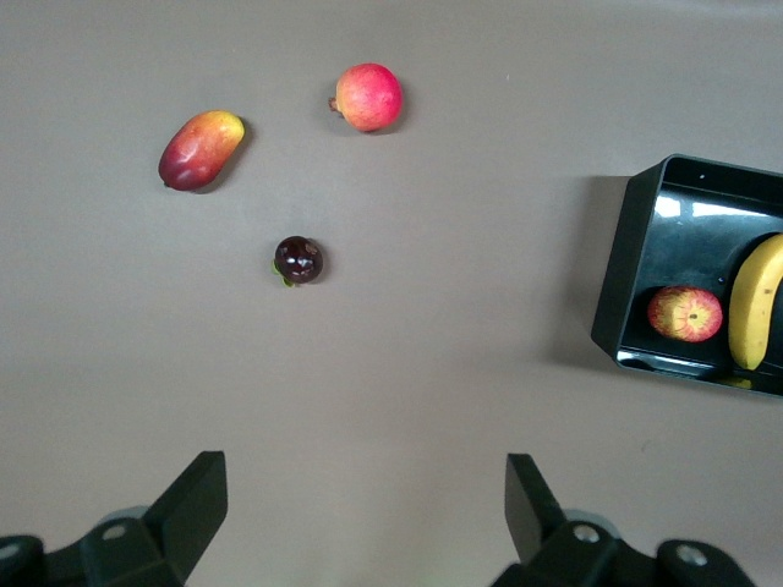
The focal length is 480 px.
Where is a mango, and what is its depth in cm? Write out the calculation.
Position in the image: (202, 146)
Edge pixels: (173, 187), (226, 111)
Span in the image = √((226 - 173)² + (187 - 111)²) = 93 px
Physical span ≈ 11.5 cm
Depth = focal length · physical span / span in the image = 480 · 11.5 / 93 = 59.4 cm
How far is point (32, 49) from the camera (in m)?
0.609
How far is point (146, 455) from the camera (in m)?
0.676
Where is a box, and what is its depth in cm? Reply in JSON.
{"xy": [694, 214], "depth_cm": 61.1}
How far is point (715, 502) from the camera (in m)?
0.657
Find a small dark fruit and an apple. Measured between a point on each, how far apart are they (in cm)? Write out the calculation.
Small dark fruit: at (297, 263), depth ≈ 58.2 cm
Apple: at (683, 312), depth ≈ 55.9 cm
Difference across the image ≈ 46.5 cm
Depth difference = 58.2 - 55.9 = 2.3 cm
Total distance = √(difference across the image² + depth difference²) = √(46.5² + 2.3²) = 46.6 cm
